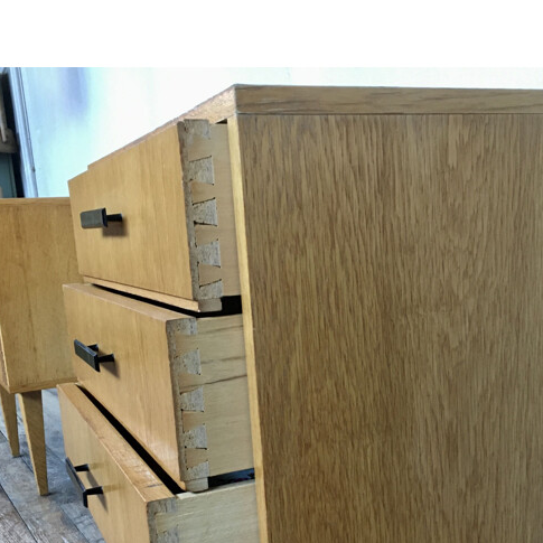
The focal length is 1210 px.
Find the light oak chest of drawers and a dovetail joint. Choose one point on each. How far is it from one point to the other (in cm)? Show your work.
Light oak chest of drawers: at (378, 359), depth ≈ 97.8 cm
Dovetail joint: at (200, 207), depth ≈ 92.2 cm
Offset across the image ≈ 18.0 cm
Depth offset = 97.8 - 92.2 = 5.6 cm
Distance = sqrt(offset across the image^2 + depth offset^2) = sqrt(18.0^2 + 5.6^2) = 18.9 cm
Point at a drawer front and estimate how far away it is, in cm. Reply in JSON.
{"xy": [166, 532], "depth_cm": 97.1}
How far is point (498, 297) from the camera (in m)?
1.015
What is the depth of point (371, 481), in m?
0.998
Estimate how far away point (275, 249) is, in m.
0.924
